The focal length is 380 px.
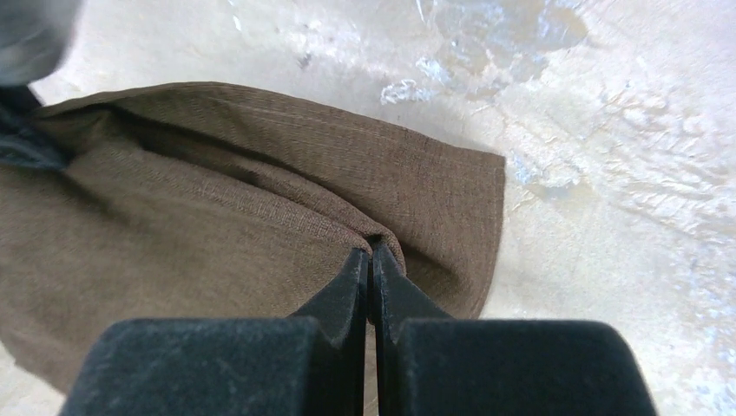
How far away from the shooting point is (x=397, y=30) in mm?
218

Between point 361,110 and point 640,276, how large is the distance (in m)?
0.178

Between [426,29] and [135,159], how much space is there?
166 mm

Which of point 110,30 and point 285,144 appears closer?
point 285,144

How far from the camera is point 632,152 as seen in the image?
19.7 cm

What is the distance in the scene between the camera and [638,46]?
196 mm

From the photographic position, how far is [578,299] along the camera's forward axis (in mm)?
203

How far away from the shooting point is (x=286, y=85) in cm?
23.1

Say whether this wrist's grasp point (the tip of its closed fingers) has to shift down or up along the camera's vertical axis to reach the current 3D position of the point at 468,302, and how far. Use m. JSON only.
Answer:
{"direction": "down", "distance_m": 0.033}

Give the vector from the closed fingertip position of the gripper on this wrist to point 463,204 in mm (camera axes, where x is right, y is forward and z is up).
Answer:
(48, 49, 21)

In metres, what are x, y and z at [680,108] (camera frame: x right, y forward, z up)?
(0.158, 0.193, 0.055)

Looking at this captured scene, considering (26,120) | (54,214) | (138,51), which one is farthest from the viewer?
(138,51)

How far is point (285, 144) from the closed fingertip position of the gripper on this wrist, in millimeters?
63

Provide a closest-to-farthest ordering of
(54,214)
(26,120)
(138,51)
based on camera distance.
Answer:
(26,120)
(54,214)
(138,51)

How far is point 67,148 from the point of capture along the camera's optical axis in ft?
0.556

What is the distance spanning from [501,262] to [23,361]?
1.055 ft

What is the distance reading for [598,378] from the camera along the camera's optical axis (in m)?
0.031

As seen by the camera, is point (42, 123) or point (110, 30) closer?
point (42, 123)

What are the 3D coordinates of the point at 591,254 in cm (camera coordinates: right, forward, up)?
(11.7, 20.2, -2.2)

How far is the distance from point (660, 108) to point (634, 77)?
2.1cm

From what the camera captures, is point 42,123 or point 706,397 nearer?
point 42,123

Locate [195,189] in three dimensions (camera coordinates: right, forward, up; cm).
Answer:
(-8.2, 17.2, 1.2)

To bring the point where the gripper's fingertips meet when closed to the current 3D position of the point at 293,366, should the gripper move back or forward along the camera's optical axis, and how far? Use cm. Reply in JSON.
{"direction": "back", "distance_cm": 11.8}

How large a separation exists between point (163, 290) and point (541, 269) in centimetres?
21.2

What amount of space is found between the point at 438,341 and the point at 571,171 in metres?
0.201

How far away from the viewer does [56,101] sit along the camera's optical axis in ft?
0.857

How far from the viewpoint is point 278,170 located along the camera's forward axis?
0.569 feet
